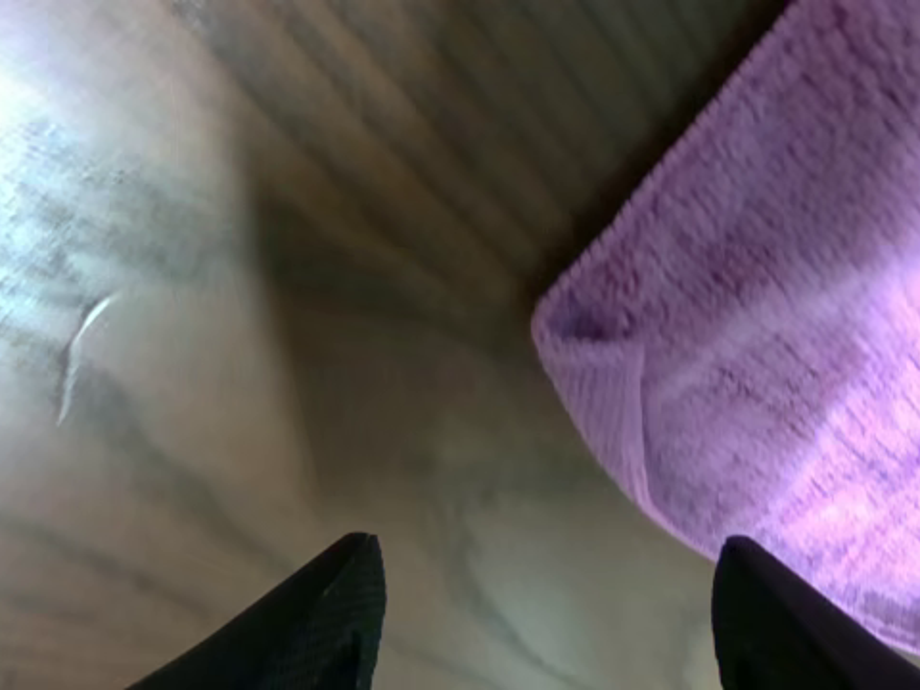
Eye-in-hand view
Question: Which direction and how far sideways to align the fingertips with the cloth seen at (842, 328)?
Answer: 7.3 cm right

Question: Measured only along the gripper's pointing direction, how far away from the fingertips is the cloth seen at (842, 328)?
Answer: roughly 6.5 cm

